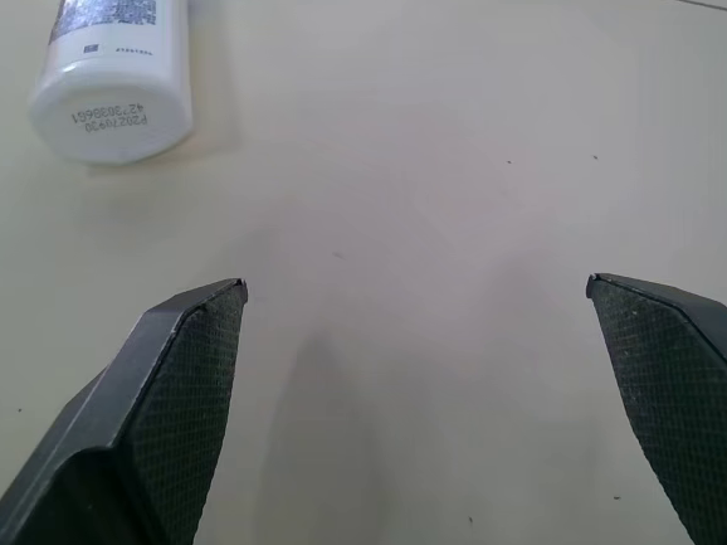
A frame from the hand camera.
Give the depth of pixel [54, 88] relative to the camera. (Unit: inches) Tell me briefly.
=> Roughly 5.8 inches.
Pixel [125, 204]: more than 2 inches from the lens or not?
=> Yes.
Give me the range from the camera to pixel [159, 485]. (Unit: inches) Answer in a sentence.
=> I'd estimate 2.5 inches.
